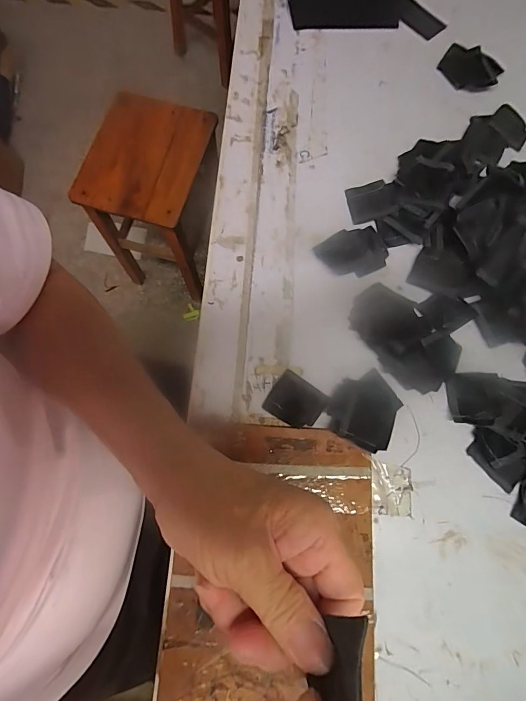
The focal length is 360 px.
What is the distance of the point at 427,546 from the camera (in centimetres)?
34.1

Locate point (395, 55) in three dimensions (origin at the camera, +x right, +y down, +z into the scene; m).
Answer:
(0.185, -0.414, 0.508)

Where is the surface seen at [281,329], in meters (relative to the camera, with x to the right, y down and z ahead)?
(0.020, -0.023, 0.397)

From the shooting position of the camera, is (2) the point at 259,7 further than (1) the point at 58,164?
No

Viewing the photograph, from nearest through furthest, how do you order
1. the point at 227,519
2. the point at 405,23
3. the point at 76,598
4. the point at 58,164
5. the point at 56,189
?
the point at 227,519, the point at 76,598, the point at 405,23, the point at 56,189, the point at 58,164

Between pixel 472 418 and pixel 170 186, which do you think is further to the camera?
pixel 170 186

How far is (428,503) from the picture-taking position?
1.149 feet

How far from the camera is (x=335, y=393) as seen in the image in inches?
14.57

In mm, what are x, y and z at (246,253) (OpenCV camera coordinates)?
(-19, -112, 418)

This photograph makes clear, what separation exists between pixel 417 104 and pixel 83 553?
2.061 ft

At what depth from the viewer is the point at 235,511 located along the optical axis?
0.152 m

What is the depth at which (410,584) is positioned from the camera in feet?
1.092

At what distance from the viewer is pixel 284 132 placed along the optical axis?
0.466 m

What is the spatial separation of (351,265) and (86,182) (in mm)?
679

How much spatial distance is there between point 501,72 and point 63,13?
2151 millimetres

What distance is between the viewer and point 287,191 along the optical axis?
443mm

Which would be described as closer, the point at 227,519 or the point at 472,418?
the point at 227,519

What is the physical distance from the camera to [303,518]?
0.517ft

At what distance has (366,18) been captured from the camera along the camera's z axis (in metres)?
0.524

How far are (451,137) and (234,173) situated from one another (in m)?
0.279

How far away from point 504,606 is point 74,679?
40.5 cm

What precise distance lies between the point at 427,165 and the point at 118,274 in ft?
3.574

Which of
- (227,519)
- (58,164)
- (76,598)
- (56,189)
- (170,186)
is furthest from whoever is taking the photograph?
(58,164)
